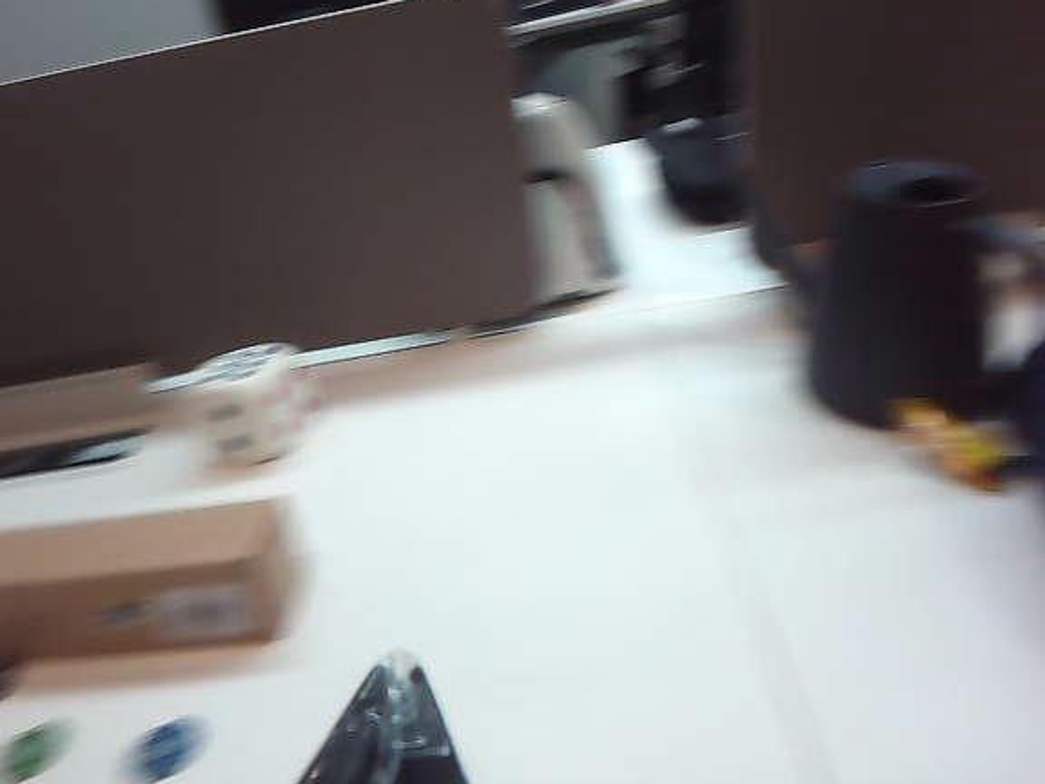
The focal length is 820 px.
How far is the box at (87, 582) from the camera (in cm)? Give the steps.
True span ≈ 8.7 cm
Edge pixels: (83, 522), (93, 653)
Span in pixels = √((93 − 83)² + (653 − 522)²) = 131 px
Distance from the camera = focal length × true span / span in pixels = 820 × 8.7 / 131 = 54.5 cm
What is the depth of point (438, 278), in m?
0.849
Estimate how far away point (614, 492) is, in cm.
60.9
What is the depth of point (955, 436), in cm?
56.8
